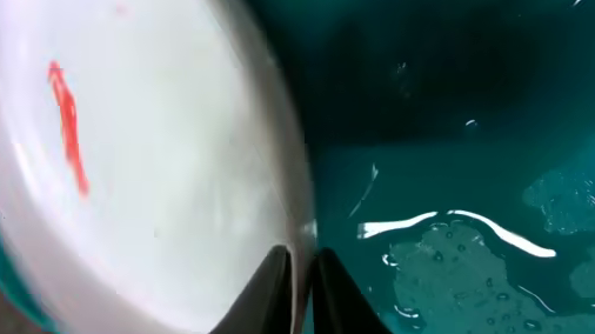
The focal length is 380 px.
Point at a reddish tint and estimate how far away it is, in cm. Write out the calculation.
Pixel: (65, 100)
Opposite edges: (55, 62), (84, 194)
Span in pixels = √((84 - 55)² + (194 - 62)²) = 135 px
Physical span ≈ 5.5 cm
Depth = focal length · physical span / span in pixels = 380 · 5.5 / 135 = 15.5 cm
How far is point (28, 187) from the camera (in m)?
0.171
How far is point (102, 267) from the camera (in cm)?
16.3
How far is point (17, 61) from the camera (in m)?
0.152
